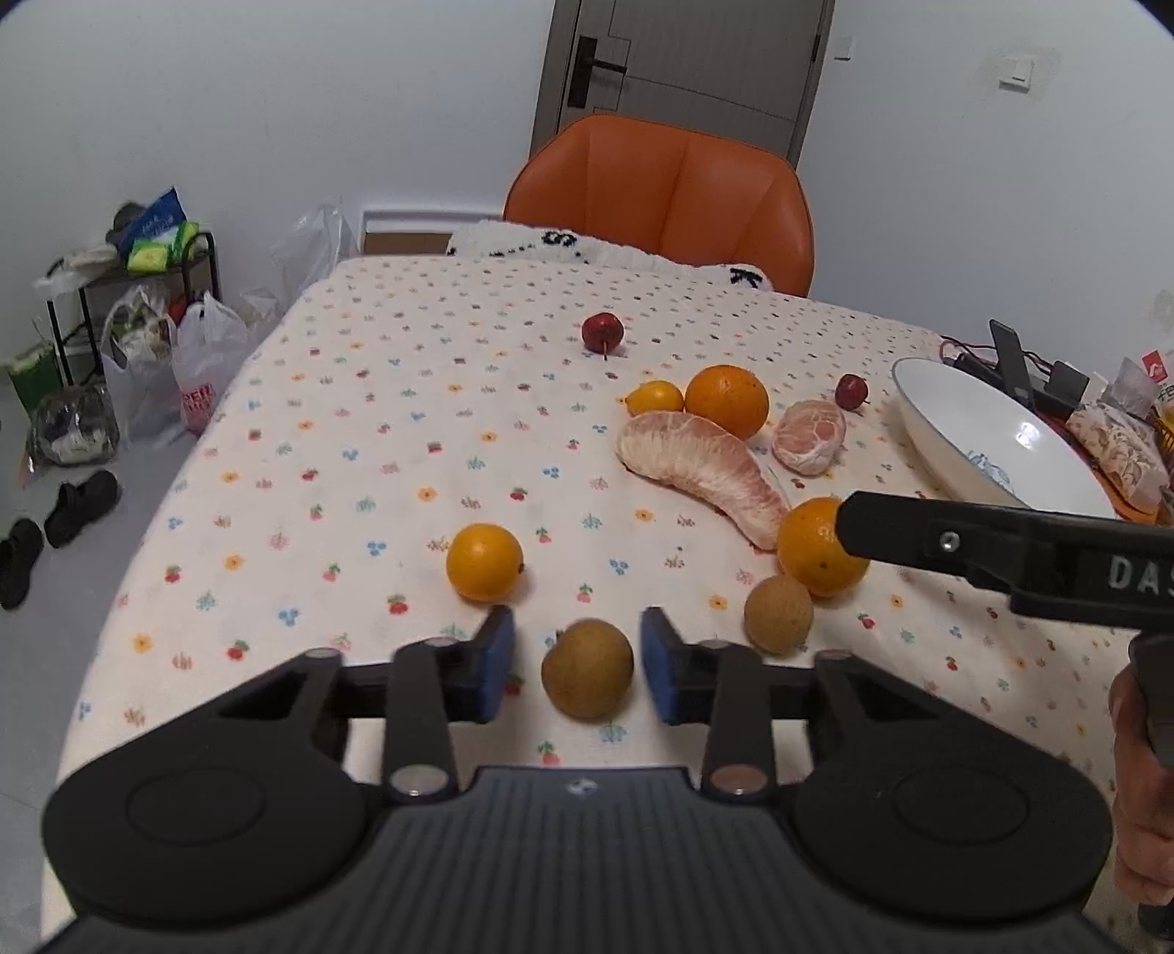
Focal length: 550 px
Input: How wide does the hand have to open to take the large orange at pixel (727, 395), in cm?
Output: It measures about 4.2 centimeters.
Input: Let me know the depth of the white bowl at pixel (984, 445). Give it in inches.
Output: Maybe 13.4 inches.
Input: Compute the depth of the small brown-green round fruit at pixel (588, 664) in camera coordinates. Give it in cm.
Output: Approximately 14.3 centimeters.
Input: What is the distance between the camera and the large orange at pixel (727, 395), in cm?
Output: 25.6 centimeters or so.
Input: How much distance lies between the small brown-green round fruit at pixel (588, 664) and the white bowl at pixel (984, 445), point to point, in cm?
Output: About 37.7 centimeters, straight-line.
